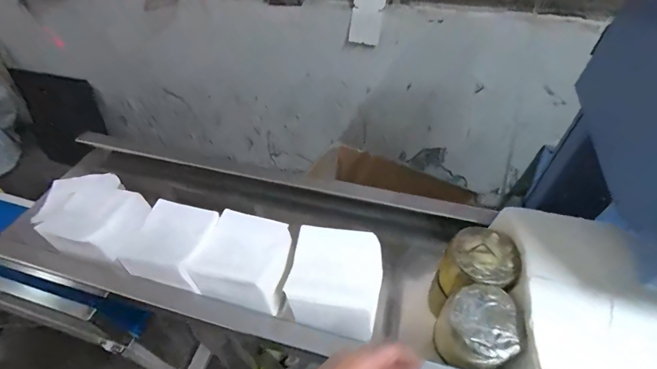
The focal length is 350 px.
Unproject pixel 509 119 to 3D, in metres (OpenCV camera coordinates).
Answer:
(0.676, -0.245, 1.291)

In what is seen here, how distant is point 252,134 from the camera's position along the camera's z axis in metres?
1.797

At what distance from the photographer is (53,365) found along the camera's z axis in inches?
56.86

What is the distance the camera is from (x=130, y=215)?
56.7cm

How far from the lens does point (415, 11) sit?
1.164 m

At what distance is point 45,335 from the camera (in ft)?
4.645

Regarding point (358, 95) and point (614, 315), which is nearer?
point (614, 315)

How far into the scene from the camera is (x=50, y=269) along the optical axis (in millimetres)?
573

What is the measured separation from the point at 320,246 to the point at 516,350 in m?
0.281

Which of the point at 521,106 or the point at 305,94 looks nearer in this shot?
the point at 521,106

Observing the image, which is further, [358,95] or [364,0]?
[358,95]

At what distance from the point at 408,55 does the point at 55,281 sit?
1.182 meters

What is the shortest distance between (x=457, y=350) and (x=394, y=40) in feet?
3.404

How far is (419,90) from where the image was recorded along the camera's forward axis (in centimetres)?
135.6

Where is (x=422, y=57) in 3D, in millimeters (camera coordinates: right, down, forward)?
(340, -462, 1252)

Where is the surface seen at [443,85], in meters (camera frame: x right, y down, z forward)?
(0.443, -0.381, 1.327)

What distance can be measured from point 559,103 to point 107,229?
1.351 metres

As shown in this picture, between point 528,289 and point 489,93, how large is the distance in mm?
1030

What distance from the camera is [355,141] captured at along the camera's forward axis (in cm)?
158.4

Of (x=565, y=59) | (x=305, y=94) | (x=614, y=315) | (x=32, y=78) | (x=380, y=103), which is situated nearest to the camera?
(x=614, y=315)

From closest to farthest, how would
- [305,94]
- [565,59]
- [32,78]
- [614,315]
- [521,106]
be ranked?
[614,315]
[565,59]
[521,106]
[305,94]
[32,78]

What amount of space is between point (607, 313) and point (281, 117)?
1.531 m

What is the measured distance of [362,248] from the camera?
1.705 ft
